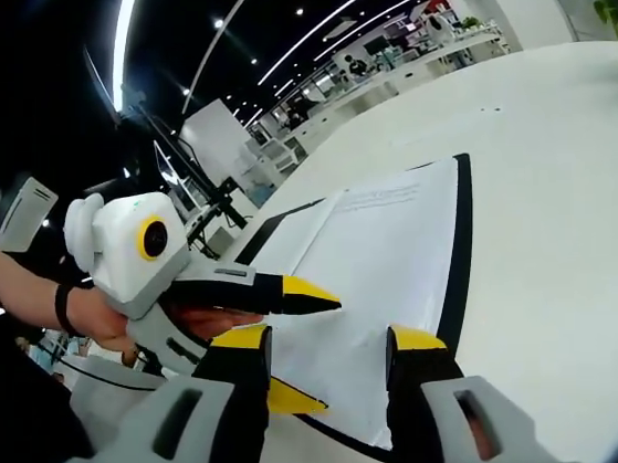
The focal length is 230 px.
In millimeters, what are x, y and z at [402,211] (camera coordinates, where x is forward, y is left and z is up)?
(235, -100, 21)

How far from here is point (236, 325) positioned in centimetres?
19.1

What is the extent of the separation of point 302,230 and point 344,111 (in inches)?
103.31

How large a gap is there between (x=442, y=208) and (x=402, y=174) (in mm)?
112

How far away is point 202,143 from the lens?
158.90 inches

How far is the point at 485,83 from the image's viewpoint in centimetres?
35.3

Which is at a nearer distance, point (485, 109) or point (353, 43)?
point (485, 109)

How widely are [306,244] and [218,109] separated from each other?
5.171 m

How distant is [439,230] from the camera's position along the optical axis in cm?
18.0

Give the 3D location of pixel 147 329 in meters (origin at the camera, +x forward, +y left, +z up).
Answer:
(0.115, 0.106, -0.063)

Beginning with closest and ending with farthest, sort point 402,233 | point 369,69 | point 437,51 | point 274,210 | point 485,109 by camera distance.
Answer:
point 402,233 → point 485,109 → point 274,210 → point 437,51 → point 369,69

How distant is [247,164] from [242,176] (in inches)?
10.79

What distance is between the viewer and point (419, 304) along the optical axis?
141 millimetres

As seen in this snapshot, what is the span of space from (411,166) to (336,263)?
0.618 ft

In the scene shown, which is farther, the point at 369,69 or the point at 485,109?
the point at 369,69

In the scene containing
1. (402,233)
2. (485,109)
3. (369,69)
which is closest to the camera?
(402,233)

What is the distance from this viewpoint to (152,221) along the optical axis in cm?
11.9

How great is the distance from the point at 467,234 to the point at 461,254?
0.021 meters

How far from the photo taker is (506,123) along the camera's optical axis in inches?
8.40

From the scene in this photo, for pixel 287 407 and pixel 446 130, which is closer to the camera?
pixel 287 407

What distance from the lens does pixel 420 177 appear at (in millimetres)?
261

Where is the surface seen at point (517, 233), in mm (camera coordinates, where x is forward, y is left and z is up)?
(124, -157, -2)

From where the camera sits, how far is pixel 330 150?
2.431ft
